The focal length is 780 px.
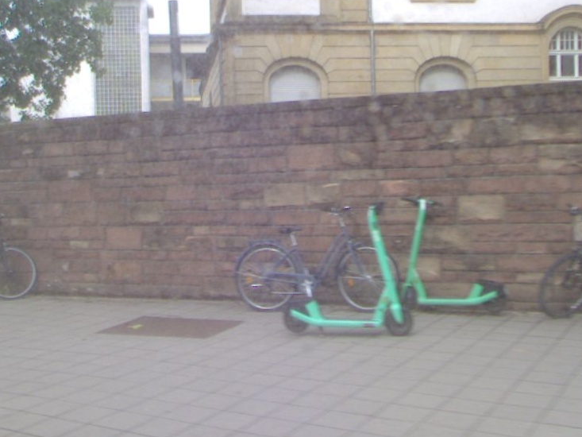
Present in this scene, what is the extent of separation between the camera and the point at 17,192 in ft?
34.0

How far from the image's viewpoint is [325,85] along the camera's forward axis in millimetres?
23647

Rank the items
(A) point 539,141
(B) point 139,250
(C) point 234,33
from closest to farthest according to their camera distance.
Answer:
(A) point 539,141 < (B) point 139,250 < (C) point 234,33

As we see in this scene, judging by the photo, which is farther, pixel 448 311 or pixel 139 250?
pixel 139 250

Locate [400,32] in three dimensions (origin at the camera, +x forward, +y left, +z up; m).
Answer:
(23.76, -3.29, 5.41)

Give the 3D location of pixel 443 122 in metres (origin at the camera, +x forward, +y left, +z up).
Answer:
(8.34, -1.61, 0.98)

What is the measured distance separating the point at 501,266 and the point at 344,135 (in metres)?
2.15

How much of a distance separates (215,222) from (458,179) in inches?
114

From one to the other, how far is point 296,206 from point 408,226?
1.30 m

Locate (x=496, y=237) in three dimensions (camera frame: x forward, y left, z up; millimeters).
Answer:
(8257, -2122, -184)

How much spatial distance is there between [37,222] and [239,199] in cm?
298

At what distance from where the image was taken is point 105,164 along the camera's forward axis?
986 cm

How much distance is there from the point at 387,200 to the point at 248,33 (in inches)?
610

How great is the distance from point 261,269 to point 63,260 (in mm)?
3123

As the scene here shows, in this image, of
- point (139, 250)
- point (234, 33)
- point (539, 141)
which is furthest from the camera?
point (234, 33)

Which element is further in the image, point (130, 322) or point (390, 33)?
point (390, 33)

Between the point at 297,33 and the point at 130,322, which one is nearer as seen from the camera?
the point at 130,322

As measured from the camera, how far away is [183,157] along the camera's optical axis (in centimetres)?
943

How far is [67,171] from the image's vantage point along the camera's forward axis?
10064 mm

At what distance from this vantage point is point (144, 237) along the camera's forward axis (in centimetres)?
969

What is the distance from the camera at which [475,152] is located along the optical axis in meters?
8.27

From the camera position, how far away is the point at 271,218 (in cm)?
909

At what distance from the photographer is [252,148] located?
29.9 ft
